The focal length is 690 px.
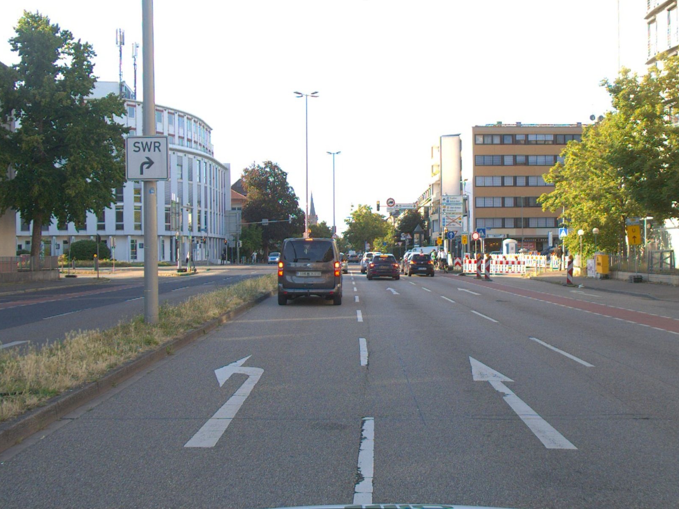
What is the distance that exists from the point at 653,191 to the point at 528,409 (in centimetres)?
2553

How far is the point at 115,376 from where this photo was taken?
7.99m

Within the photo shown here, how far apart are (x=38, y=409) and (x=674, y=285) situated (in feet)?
93.1

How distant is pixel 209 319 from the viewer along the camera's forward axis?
14.1 m

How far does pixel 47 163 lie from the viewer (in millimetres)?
43991

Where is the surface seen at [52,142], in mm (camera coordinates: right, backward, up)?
(-18490, -44871, 6907)

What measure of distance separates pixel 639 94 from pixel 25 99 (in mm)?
32160

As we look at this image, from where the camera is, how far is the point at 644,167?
93.5 ft

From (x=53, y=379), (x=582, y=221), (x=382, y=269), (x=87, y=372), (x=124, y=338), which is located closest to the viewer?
(x=53, y=379)

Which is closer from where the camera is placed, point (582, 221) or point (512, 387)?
point (512, 387)

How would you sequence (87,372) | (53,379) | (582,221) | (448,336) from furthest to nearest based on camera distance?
(582,221) → (448,336) → (87,372) → (53,379)

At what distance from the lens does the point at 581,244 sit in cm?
4439

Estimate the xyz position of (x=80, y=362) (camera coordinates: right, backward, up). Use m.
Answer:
(-3.16, -8.48, -1.25)

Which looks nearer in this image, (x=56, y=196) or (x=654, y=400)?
(x=654, y=400)

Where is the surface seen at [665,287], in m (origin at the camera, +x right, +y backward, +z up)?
(13.53, -28.05, -1.32)

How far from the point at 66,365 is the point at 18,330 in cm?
806

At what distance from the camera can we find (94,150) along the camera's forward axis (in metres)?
41.2

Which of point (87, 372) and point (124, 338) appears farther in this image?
point (124, 338)

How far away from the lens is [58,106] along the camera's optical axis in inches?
1589

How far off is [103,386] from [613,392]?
5604 millimetres

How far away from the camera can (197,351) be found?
1079cm

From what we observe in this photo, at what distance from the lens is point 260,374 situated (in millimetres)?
8881

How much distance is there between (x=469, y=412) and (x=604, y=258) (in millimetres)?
32095
